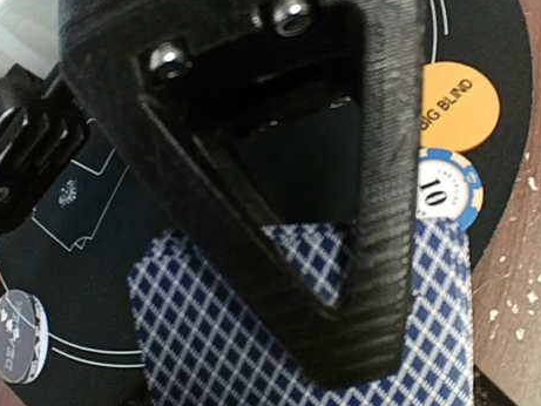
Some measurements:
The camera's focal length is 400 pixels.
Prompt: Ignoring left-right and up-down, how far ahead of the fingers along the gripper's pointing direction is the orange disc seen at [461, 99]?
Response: 105 mm.

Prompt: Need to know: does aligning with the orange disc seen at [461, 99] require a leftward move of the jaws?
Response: No.

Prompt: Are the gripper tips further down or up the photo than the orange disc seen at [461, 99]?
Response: Down.

